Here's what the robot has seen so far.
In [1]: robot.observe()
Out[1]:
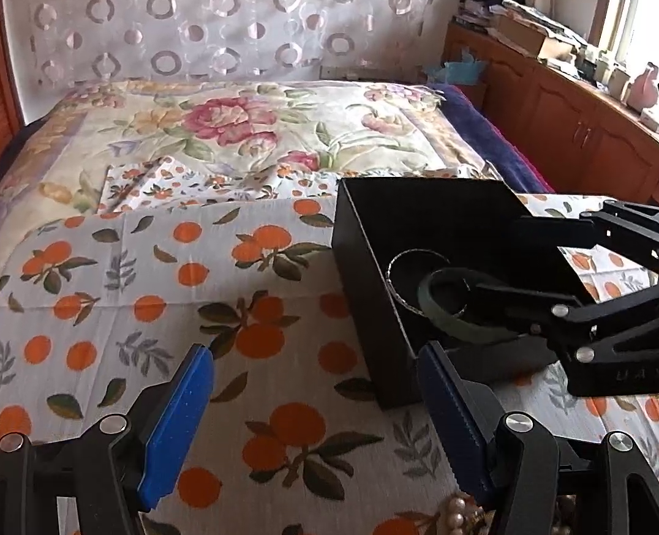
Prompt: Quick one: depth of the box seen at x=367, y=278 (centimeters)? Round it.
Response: roughly 19 cm

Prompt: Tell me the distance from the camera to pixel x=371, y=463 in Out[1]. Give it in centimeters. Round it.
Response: roughly 17 cm

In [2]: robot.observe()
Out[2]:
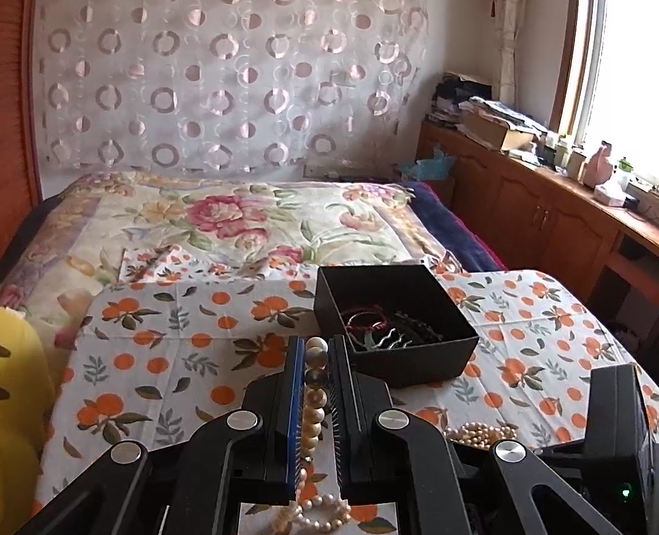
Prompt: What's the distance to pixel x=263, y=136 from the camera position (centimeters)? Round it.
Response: roughly 208 cm

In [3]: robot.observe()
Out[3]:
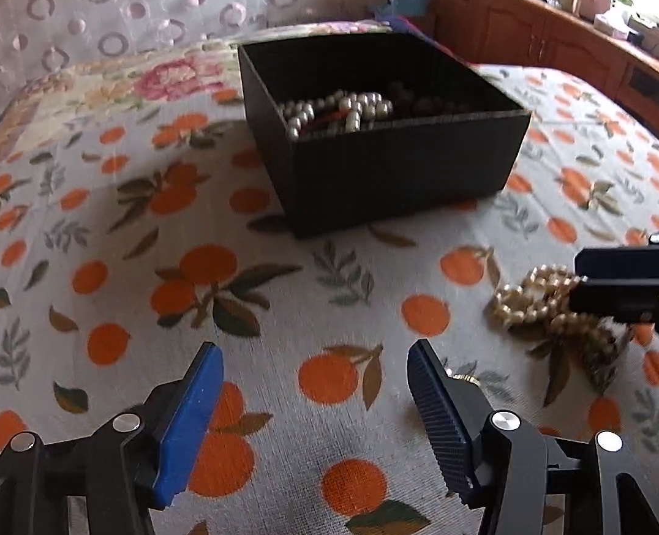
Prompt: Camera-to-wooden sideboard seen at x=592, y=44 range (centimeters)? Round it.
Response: roughly 92 cm

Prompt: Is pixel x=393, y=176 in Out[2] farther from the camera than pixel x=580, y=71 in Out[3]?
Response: yep

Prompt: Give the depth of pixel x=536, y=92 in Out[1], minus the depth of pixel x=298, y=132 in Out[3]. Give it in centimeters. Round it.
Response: 119 cm

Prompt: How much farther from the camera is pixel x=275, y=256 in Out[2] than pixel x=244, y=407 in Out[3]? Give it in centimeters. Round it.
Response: 89 cm

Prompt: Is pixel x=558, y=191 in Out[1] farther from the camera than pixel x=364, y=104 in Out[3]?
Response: yep

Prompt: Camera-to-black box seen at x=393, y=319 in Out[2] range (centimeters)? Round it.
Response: roughly 41 cm

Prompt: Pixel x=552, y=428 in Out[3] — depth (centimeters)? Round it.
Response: roughly 12 cm

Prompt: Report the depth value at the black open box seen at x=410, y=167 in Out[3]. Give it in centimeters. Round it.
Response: roughly 16 cm

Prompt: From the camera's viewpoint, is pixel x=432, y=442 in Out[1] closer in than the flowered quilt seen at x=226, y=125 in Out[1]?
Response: yep

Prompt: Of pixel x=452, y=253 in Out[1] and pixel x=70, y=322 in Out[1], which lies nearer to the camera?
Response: pixel x=70, y=322 in Out[1]

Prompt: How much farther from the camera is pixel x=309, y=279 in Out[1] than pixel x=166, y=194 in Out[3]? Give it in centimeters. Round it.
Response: 5 cm

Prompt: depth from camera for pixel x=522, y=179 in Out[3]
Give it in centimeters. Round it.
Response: roughly 22 cm

